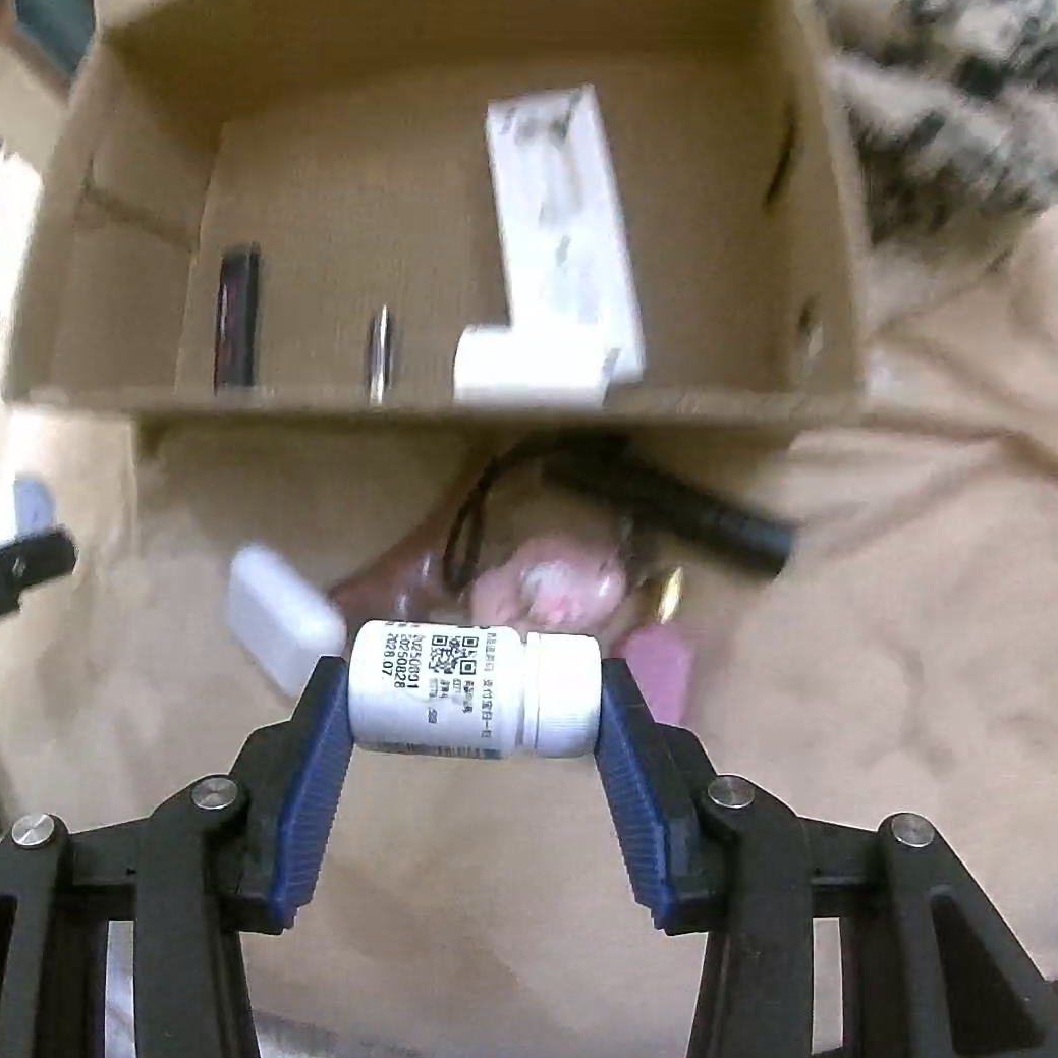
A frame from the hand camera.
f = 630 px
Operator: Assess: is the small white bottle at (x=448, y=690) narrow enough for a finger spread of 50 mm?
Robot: Yep.
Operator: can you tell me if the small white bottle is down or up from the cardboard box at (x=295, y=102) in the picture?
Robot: Down.
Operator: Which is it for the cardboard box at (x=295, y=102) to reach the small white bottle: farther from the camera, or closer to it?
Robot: Closer.
